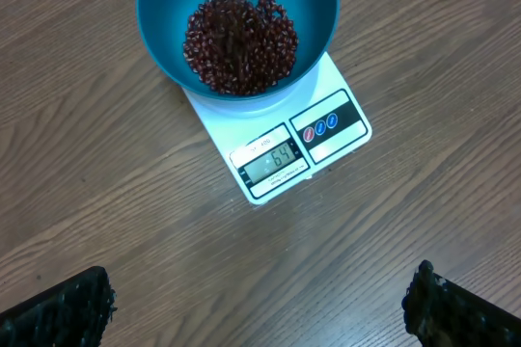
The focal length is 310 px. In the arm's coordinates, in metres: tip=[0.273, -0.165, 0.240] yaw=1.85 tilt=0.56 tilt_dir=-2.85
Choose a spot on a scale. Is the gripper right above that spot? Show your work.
Scale: at (327, 130)
Where the gripper would land: (265, 229)
Gap right in the image ≈ 0.065 m
Gap up in the image ≈ 0.106 m
Image right, in the arm's axes = (cos(yaw), sin(yaw)) = (cos(1.85), sin(1.85)) = (-0.276, 0.961)
Image up, in the arm's axes = (-sin(yaw), cos(yaw)) = (-0.961, -0.276)
Move = gap right * image right + gap up * image up = 0.065 * (-0.276, 0.961) + 0.106 * (-0.961, -0.276) = (-0.120, 0.033) m
Goal = tip + move = (0.273, -0.165) + (-0.120, 0.033) = (0.153, -0.132) m
Distance to move = sqrt((-0.120)^2 + 0.033^2) = 0.124 m
Lined up (within 0.02 m)? 0.124 >= 0.02, so no
